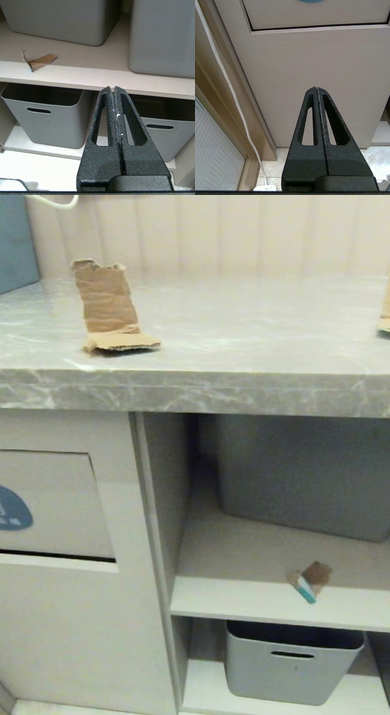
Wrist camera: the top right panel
Q1. 74 centimeters — is the spot at (x=264, y=65) closer than that to the camera? True or false?
A1. True

Q2. Quick one: the spot at (x=385, y=176) or the spot at (x=268, y=157), which is farther out from the camera? Tell me briefly.
A2. My answer is the spot at (x=268, y=157).

Q3. Check if the spot at (x=224, y=70) is closer to camera than the spot at (x=205, y=126). True or false?
A3. True

Q4. Distance between the spot at (x=278, y=11) and the spot at (x=264, y=65) please
I need it in cm. Round it. Tell me briefly.
A4. Roughly 14 centimeters in a straight line.

Q5. For this image, is the spot at (x=278, y=11) less than 24 centimeters away from the camera? True or false?
A5. False

Q6. So how far away from us is the spot at (x=381, y=171) in this picture, in cm? Round it. Tell me briefly.
A6. The depth is 67 centimeters.

Q7. Length of the straight line joining the spot at (x=385, y=176) and the spot at (x=381, y=171), in cm? Round it. Tell me briefly.
A7. Roughly 2 centimeters in a straight line.

